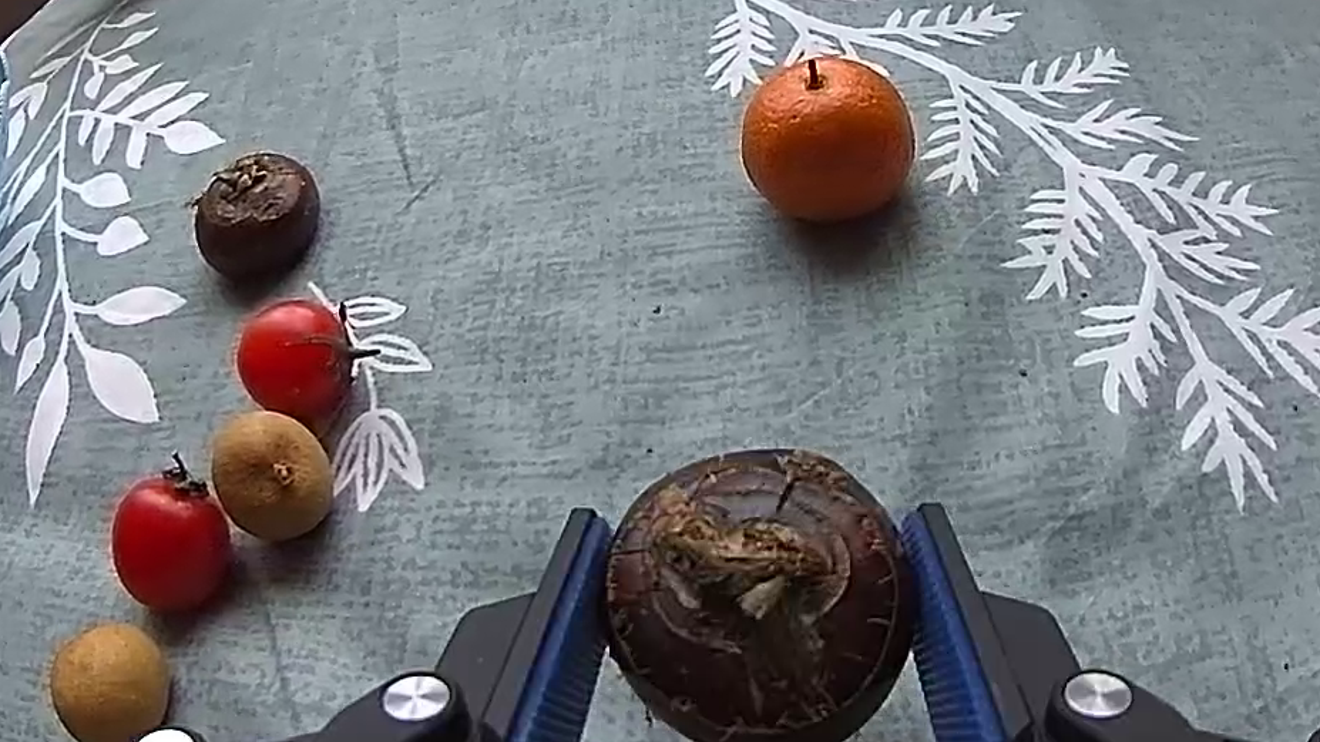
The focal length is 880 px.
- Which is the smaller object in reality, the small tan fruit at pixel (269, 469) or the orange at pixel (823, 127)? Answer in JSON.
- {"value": "small tan fruit"}
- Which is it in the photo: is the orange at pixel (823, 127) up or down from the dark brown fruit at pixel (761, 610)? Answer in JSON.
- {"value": "up"}
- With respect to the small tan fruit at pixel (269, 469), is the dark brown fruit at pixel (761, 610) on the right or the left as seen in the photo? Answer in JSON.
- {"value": "right"}
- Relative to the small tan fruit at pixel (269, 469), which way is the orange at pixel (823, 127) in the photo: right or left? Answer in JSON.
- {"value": "right"}
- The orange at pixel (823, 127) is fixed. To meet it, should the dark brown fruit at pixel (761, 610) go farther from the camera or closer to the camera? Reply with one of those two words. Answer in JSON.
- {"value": "farther"}
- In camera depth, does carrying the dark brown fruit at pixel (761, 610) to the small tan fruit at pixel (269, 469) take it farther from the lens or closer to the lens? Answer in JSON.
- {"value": "farther"}
